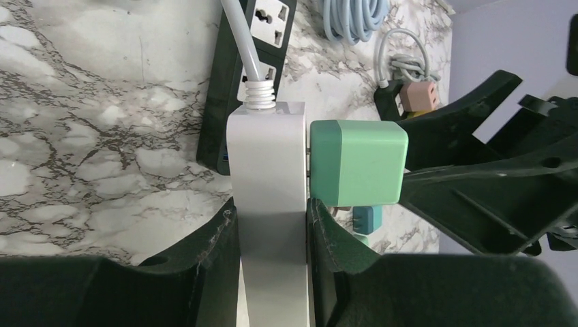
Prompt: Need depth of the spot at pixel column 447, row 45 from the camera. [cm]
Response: Depth: 71.3 cm.

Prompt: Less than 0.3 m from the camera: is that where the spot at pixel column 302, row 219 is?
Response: Yes

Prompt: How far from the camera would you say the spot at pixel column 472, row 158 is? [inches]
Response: Close to 9.1 in.

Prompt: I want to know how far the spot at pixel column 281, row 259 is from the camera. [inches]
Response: The depth is 5.3 in.

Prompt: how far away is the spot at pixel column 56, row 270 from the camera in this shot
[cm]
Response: Somewhere near 3.3 cm.

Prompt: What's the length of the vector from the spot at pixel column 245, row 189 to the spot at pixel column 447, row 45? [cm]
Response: Roughly 77.6 cm in a straight line.

